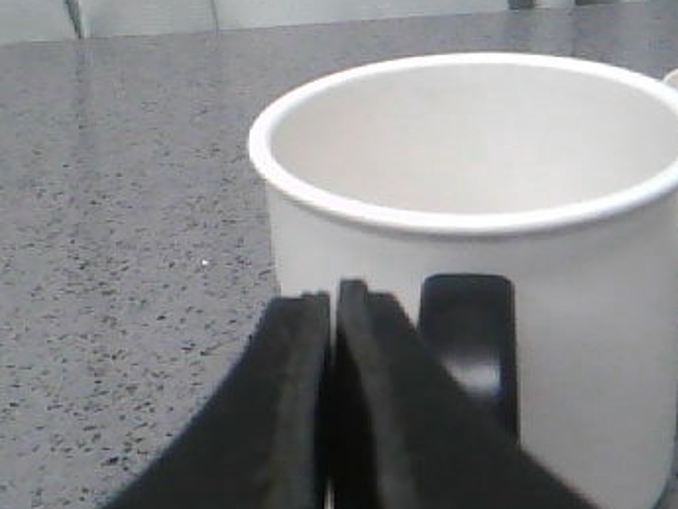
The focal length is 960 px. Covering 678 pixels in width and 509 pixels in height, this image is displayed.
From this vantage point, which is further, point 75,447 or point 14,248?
point 14,248

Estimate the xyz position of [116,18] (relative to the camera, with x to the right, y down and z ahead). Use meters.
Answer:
(-0.141, -0.149, 0.600)

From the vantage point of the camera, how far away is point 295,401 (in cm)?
9.2

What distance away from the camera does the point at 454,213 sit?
0.250m

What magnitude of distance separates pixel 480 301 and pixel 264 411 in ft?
0.236

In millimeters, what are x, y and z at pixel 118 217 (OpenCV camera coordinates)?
(-84, -14, 370)

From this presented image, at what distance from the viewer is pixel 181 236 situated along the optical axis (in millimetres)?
350

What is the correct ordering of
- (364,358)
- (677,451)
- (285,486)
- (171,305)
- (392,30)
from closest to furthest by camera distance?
(285,486) → (364,358) → (677,451) → (171,305) → (392,30)

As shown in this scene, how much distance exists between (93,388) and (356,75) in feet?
0.380

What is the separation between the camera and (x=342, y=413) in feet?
0.362

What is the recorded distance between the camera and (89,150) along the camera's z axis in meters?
0.436

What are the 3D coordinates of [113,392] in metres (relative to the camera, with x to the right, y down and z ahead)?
(-0.062, 0.037, 0.271)

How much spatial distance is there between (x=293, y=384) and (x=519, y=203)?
0.158m

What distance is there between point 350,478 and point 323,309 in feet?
0.078

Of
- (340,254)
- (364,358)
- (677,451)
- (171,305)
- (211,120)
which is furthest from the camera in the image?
(211,120)

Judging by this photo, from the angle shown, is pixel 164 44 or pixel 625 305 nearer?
pixel 625 305

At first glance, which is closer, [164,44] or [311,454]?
[311,454]

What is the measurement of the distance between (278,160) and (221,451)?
0.398ft

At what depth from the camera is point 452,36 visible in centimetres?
55.6

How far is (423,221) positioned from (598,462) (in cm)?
6.4

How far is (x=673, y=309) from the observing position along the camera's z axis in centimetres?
18.9

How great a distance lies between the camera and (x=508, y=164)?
0.242 m

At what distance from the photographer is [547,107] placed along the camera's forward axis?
0.233 metres
